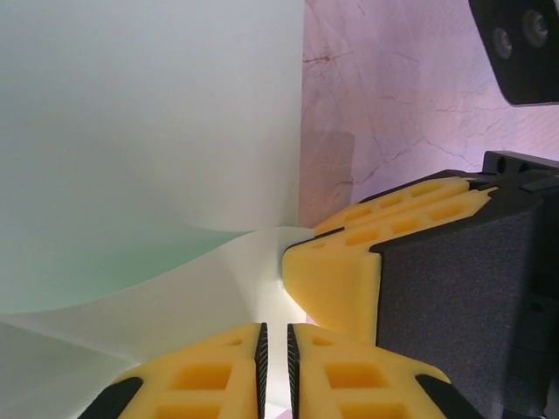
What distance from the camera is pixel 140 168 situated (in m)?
0.079

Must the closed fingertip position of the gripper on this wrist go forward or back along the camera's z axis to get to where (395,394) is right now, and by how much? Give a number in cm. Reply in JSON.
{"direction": "back", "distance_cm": 3.6}

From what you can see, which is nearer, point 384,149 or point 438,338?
point 438,338

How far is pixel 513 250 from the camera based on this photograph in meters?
0.079

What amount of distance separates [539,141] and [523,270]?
347 millimetres

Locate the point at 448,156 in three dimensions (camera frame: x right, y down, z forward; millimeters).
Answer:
(100, -31, 196)

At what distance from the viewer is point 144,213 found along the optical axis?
0.269 feet

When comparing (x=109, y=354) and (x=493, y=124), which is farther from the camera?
(x=493, y=124)

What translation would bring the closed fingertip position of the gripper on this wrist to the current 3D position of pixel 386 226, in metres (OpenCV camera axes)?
(0.032, -0.031, 0.008)

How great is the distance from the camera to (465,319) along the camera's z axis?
8.6cm

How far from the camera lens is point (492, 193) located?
0.091m

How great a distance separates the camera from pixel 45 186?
2.63 inches

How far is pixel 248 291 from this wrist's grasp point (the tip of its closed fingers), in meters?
0.022

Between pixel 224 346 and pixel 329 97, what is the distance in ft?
0.279

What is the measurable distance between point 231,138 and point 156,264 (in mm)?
39

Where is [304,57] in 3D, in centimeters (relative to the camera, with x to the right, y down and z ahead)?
(0.9, -4.7, 10.4)

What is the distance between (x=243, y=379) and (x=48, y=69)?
0.220ft

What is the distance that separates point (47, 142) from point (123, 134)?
1.4 centimetres

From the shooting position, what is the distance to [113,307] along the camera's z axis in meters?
0.081

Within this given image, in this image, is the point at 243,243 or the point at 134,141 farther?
the point at 243,243

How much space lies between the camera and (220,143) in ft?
0.300

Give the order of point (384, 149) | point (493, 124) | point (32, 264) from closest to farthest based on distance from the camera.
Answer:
1. point (32, 264)
2. point (384, 149)
3. point (493, 124)

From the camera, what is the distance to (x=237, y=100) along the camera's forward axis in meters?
0.092

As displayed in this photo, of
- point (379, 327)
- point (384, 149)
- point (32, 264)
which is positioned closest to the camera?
point (32, 264)

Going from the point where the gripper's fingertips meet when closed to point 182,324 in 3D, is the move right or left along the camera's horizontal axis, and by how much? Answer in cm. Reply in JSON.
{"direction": "left", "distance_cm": 2.6}

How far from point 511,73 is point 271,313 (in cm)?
11.5

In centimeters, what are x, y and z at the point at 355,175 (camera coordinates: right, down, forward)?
(3.2, -1.4, 13.8)
